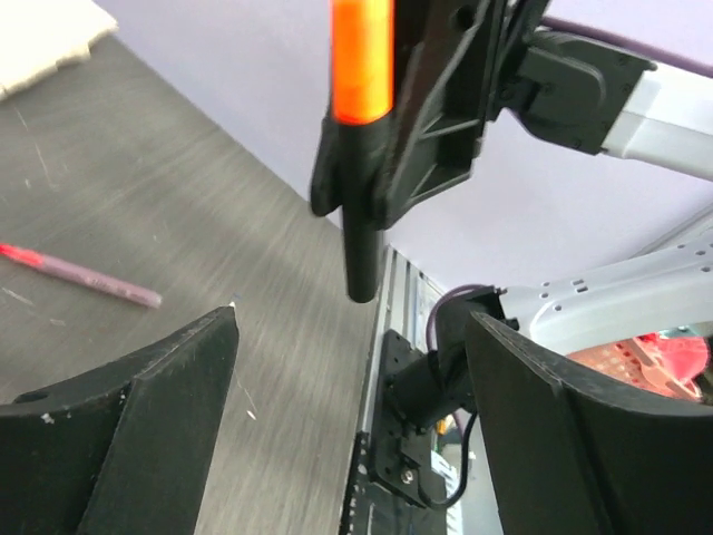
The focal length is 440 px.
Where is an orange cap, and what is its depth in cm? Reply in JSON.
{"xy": [362, 22], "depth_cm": 11.2}
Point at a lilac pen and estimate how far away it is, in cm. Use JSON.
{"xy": [48, 264], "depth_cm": 28.6}
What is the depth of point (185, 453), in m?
0.105
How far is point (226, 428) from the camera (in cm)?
30.7
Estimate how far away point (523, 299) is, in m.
0.378
